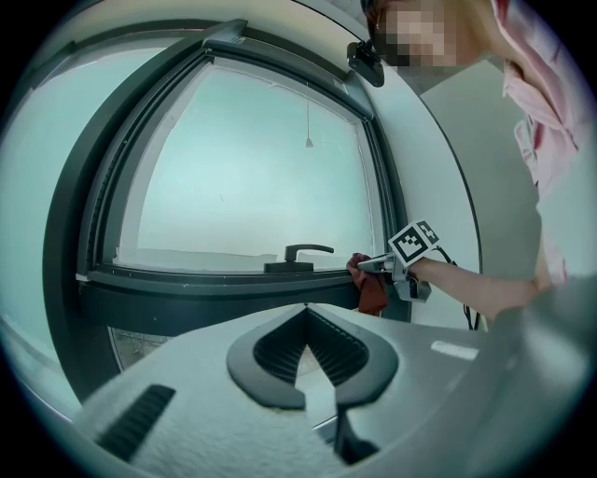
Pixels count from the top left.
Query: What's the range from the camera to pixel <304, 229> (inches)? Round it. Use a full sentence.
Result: The distance from the camera to pixel <304, 229> is 15 in.
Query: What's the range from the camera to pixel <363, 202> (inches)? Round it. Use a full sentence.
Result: The distance from the camera to pixel <363, 202> is 21 in.
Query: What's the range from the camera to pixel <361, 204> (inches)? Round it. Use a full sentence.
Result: The distance from the camera to pixel <361, 204> is 21 in.
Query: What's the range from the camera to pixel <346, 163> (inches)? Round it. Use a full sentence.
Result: The distance from the camera to pixel <346, 163> is 21 in.
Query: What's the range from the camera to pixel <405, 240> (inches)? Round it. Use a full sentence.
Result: The distance from the camera to pixel <405, 240> is 9 in.
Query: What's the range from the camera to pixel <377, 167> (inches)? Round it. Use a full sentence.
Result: The distance from the camera to pixel <377, 167> is 21 in.
